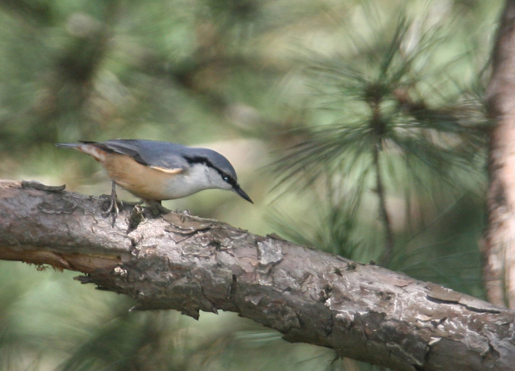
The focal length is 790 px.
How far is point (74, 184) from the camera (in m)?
0.586
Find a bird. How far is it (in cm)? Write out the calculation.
Pixel: (159, 170)
Endpoints: (55, 145), (237, 180)
Size in the image = √((237 − 55)² + (180 − 145)²) = 185 px
Actual size ≈ 11.8 cm
Distance from the camera = focal length × actual size / size in the image = 790 × 11.8 / 185 = 50.4 cm
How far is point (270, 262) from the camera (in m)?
0.412
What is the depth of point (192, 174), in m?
0.506
